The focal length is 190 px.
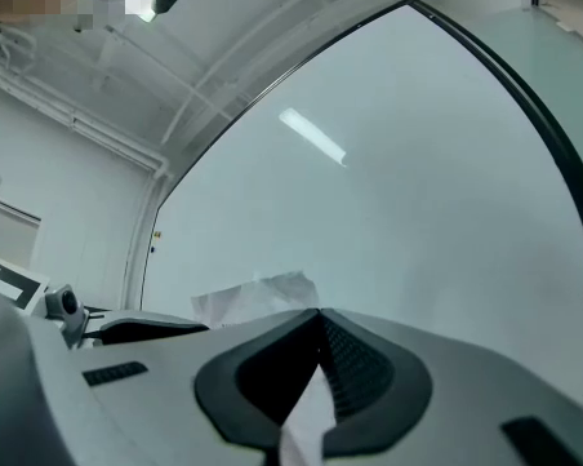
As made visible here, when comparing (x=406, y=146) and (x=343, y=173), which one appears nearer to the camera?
(x=406, y=146)

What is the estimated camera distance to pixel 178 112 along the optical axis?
1825mm

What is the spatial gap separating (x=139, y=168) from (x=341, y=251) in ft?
9.681

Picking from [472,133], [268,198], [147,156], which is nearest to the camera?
[472,133]

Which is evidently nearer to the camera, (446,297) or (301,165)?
(446,297)

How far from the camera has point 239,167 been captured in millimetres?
311

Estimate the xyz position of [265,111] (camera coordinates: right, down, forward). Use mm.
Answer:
(-51, -210, 305)

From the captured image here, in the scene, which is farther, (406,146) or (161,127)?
(161,127)

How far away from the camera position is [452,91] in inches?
4.19

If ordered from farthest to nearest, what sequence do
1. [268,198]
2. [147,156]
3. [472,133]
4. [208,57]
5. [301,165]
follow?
[147,156]
[208,57]
[268,198]
[301,165]
[472,133]

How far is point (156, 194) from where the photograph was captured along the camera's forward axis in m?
2.276

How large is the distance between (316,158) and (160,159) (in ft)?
8.485

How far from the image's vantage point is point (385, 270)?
12.7cm

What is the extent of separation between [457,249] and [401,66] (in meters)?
0.193

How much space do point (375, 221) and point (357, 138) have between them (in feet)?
0.278

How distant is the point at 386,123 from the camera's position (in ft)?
0.480

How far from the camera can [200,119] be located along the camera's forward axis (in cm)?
208.1

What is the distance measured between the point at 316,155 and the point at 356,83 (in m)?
0.102

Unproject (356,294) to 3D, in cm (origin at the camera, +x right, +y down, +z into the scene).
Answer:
(4.8, 4.7, 13.7)

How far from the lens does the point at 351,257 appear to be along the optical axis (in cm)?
14.7

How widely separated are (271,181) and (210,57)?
7.892ft

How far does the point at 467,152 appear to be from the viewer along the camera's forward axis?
0.320ft

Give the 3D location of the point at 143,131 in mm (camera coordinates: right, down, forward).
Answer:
(-1973, -1274, 2077)
